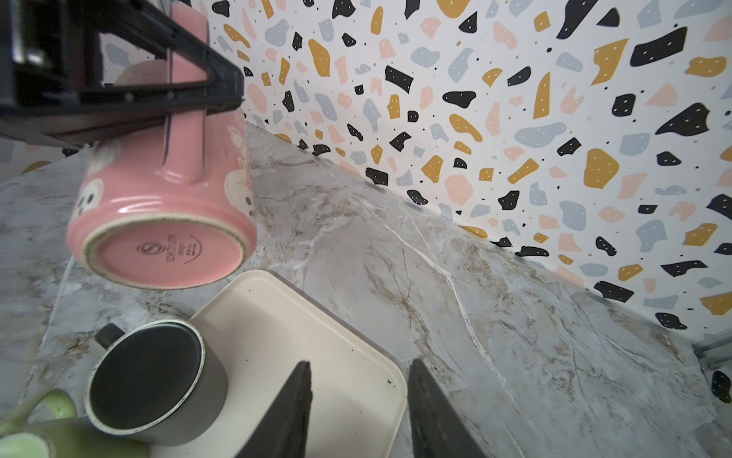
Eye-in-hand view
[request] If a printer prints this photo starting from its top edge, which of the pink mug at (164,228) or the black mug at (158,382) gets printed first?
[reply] the pink mug
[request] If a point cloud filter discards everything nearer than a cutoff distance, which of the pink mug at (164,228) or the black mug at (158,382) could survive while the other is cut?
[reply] the black mug
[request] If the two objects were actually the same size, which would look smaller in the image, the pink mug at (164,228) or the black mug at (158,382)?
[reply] the black mug
